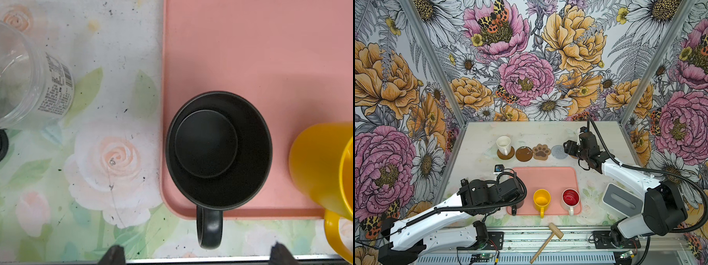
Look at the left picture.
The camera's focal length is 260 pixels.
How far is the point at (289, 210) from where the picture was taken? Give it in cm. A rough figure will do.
29 centimetres, roughly.
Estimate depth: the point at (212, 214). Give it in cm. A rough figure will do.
21 centimetres.
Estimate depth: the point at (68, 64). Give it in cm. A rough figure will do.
Estimated at 29 centimetres.
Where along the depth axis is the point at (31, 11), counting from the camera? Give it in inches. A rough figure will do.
Somewhere near 12 inches.
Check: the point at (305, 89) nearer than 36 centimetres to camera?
yes
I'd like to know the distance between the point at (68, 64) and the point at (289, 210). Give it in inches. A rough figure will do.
roughly 11 inches
